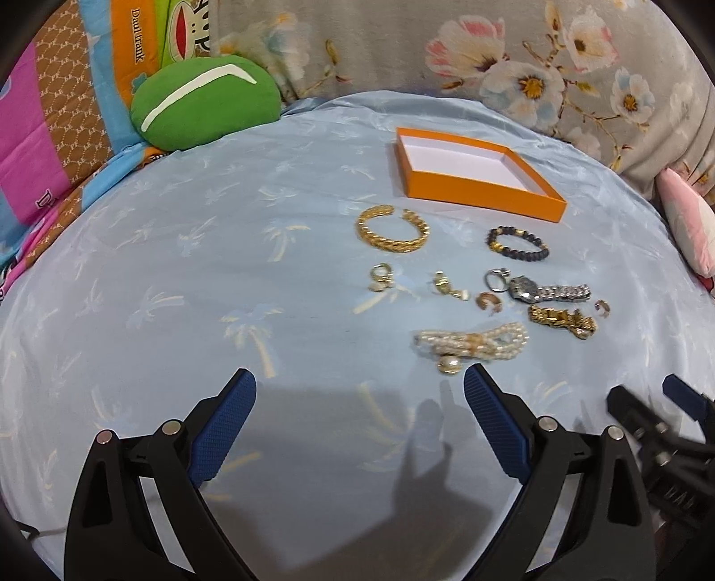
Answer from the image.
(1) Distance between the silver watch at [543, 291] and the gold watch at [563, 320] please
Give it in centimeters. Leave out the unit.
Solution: 3.1
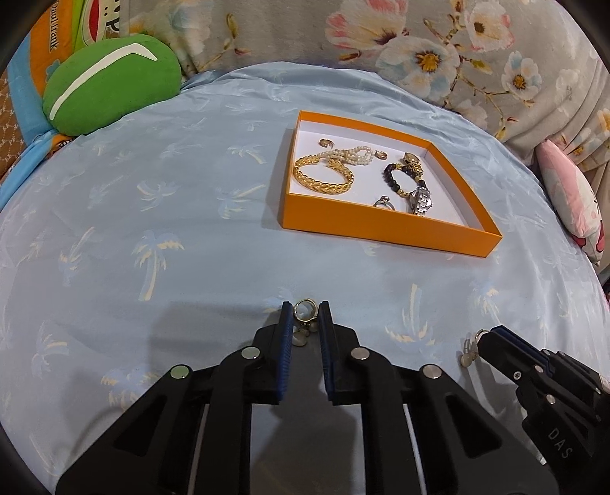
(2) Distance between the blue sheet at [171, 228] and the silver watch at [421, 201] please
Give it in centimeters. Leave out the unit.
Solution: 21.9
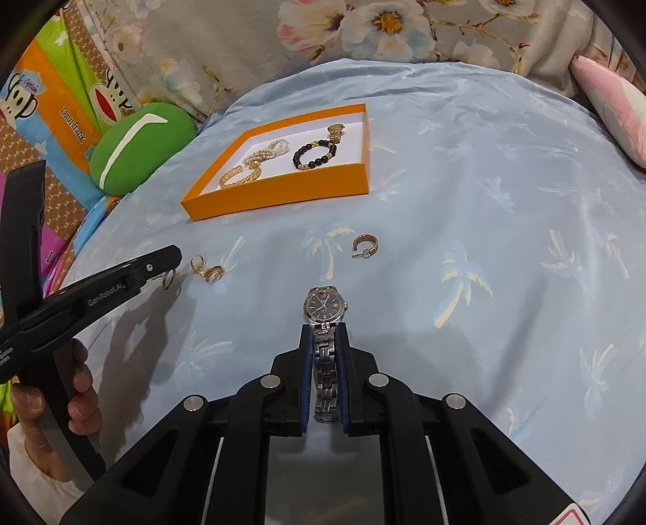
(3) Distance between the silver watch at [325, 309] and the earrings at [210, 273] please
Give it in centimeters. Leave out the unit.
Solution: 11.9
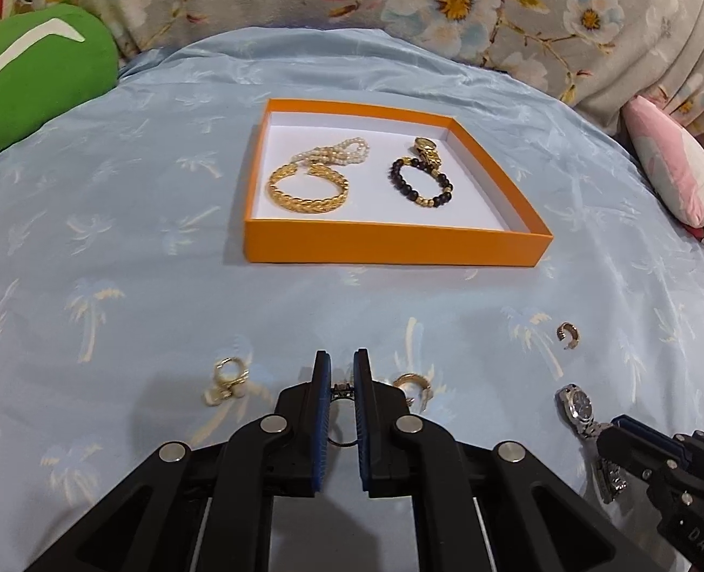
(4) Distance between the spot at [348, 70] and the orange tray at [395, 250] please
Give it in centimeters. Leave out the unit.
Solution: 38.1
